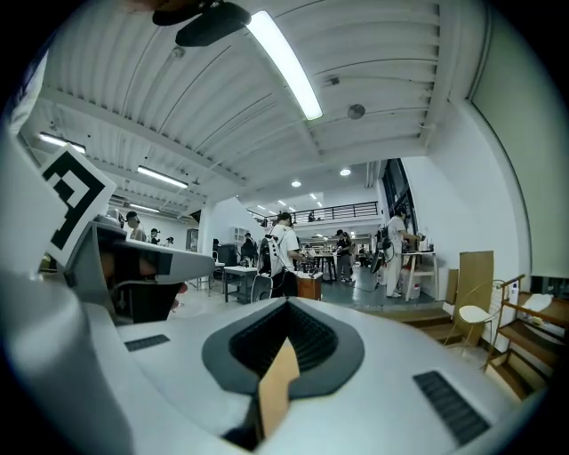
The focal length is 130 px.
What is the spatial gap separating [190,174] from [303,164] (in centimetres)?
266.8

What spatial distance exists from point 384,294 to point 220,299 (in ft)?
10.906

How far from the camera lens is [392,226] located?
2.024 m

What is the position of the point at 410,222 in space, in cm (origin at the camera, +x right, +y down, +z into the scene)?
(381.1, -26.7, 330.0)

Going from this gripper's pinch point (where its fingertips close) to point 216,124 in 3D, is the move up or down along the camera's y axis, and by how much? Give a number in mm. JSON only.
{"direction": "up", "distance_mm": 1626}

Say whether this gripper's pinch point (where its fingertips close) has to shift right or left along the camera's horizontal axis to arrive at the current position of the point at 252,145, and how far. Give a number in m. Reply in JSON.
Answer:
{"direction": "left", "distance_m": 0.576}

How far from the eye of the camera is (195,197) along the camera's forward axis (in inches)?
145.53

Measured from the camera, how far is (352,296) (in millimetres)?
2177

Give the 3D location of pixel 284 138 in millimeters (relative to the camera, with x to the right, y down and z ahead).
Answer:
(-29, -1516, 1940)

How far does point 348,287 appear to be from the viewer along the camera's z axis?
277.7 cm

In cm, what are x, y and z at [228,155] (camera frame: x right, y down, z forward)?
(-110.9, -144.3, 223.7)

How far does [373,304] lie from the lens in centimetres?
169.4

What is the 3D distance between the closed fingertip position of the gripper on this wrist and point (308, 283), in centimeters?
183.7

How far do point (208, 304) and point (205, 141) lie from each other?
3039mm

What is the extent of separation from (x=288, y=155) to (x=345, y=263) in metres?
3.072

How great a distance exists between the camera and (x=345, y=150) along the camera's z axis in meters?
2.061

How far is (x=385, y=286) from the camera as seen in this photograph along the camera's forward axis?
2.498m

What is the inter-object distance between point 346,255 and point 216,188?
160.65 inches

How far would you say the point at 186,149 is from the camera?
73.74 inches

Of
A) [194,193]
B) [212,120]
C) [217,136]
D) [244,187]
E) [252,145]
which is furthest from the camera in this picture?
[194,193]

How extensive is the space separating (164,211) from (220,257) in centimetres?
326.6

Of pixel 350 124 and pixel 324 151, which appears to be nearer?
pixel 350 124

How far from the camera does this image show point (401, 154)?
5.448 feet

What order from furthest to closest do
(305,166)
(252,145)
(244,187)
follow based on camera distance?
(244,187), (305,166), (252,145)

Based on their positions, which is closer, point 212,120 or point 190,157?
point 212,120

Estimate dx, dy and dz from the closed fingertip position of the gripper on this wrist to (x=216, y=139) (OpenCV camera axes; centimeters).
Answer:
(-116.0, -157.3, 173.7)

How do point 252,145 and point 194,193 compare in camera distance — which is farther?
point 194,193
